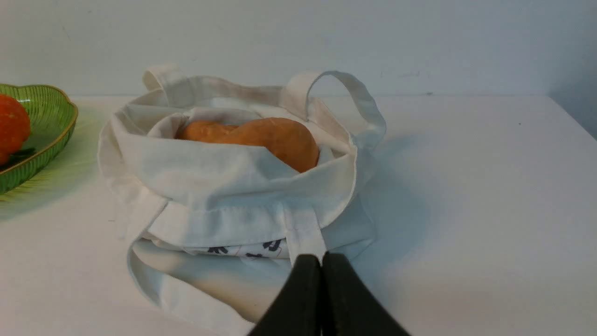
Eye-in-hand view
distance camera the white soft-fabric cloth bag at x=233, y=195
~28.9 centimetres
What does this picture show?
A white cloth bag with brownish-orange items inside sits on a white table, with a green dish holding a reddish object to its left and dark gripper fingers at the bottom edge.
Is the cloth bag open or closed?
The cloth bag is open.
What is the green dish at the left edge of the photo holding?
The green dish is holding a round, reddish-orange object.
